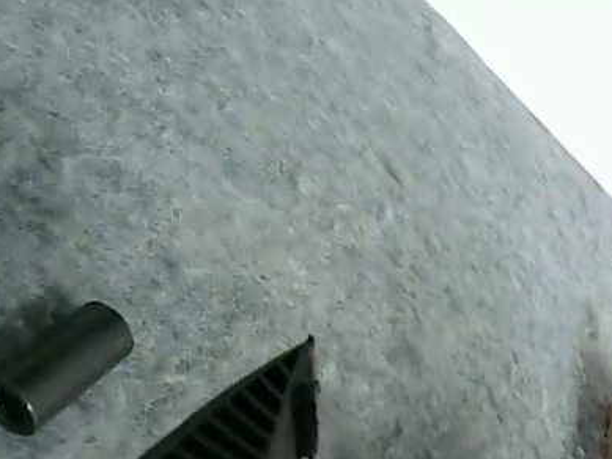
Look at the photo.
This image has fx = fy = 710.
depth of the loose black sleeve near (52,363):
6.6 in
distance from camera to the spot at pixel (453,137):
15.0 in
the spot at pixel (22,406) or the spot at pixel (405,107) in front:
the spot at pixel (22,406)
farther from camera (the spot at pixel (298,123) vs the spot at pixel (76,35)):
the spot at pixel (298,123)
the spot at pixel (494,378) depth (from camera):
12.2 in
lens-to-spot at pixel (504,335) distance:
13.0 in
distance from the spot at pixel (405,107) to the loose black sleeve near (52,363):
9.4 in
